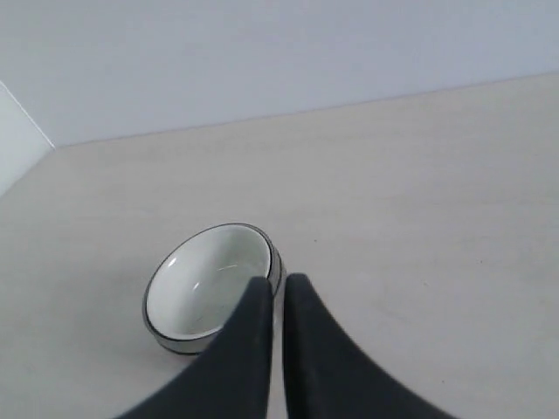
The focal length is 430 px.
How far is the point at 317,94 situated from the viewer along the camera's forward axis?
2.375ft

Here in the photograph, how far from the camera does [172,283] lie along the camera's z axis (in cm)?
45.0

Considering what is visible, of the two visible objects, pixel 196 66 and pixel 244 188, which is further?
pixel 196 66

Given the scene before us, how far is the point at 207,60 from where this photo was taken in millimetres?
737

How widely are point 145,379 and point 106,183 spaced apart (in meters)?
0.473

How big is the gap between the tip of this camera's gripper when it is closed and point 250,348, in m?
0.041

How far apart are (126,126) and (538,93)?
2.443ft

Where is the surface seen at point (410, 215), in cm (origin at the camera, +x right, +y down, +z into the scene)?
(15.1, 2.6, 49.2)

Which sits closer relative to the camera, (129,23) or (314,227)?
(314,227)

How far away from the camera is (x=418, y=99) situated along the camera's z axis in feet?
2.178

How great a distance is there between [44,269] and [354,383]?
2.357 feet

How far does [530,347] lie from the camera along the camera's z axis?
34.2 cm

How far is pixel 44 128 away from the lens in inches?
39.07

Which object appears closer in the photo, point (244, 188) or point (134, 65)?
point (244, 188)

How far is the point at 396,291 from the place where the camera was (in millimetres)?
424

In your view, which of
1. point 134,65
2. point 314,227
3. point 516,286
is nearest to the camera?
point 516,286

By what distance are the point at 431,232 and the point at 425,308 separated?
0.095 metres

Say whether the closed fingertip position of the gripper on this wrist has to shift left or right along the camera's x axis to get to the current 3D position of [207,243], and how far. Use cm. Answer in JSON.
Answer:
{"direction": "left", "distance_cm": 7.6}

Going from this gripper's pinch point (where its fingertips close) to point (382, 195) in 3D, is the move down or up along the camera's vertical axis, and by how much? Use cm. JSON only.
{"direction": "up", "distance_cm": 2.7}

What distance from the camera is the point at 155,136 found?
919 millimetres

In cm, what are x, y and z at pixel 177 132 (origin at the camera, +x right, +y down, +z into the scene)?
(-20.8, -12.5, 89.3)

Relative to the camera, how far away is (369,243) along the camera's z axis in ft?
1.569

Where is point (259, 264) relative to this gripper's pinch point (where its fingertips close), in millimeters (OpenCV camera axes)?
(-18, 41, 315)

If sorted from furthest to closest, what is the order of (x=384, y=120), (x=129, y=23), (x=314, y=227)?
(x=129, y=23) → (x=384, y=120) → (x=314, y=227)

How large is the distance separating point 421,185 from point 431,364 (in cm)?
22.7

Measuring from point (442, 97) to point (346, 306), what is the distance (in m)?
0.381

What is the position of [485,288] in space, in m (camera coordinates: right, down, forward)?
(0.188, 0.087, 0.394)
